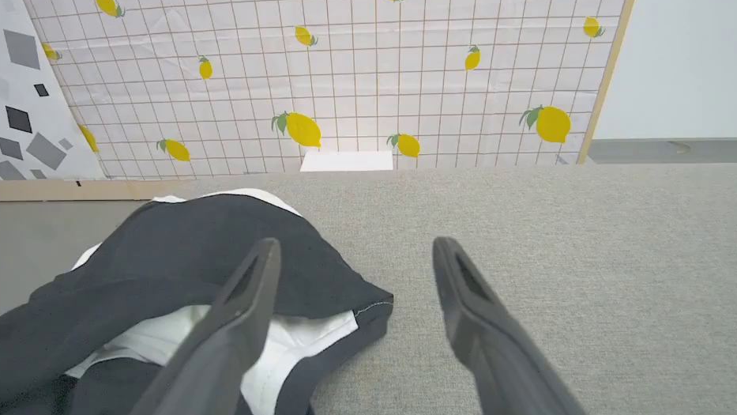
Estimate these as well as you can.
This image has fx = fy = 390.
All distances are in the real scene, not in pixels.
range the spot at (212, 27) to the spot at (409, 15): 16.6 inches
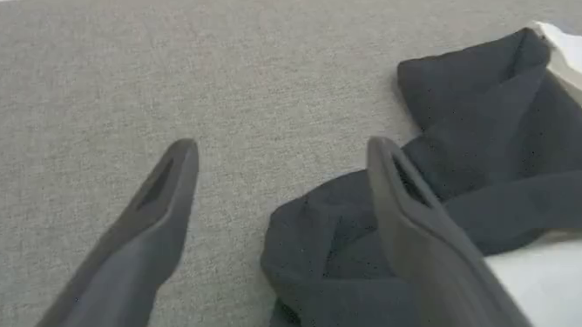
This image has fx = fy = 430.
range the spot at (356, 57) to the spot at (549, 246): 5.7 inches
